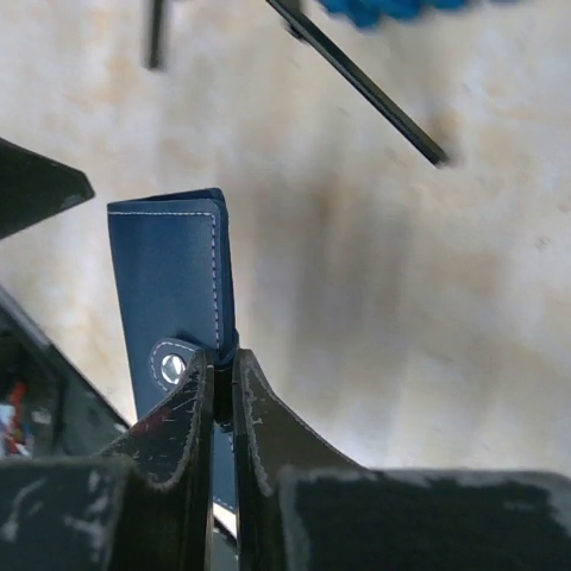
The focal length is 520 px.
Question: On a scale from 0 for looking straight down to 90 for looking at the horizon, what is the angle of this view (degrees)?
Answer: 43 degrees

